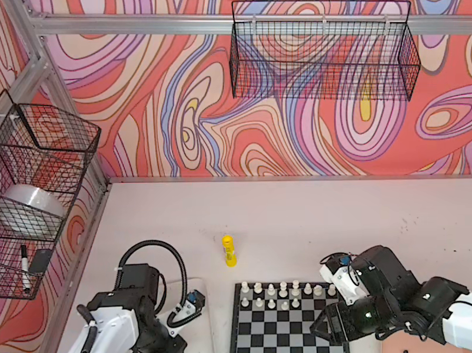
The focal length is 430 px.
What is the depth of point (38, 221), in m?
0.732
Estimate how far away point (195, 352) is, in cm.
90.8
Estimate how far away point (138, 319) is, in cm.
61.9
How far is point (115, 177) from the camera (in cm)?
126.3
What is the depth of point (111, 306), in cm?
60.4
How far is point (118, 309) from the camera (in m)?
0.596
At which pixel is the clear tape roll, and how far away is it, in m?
(40, 202), 0.729 m
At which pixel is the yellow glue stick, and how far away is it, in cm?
(230, 258), 102.7 cm
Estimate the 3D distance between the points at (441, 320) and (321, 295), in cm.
43.1
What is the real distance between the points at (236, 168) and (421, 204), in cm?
53.2
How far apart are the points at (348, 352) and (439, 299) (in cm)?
35.0
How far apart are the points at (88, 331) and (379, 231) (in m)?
0.767
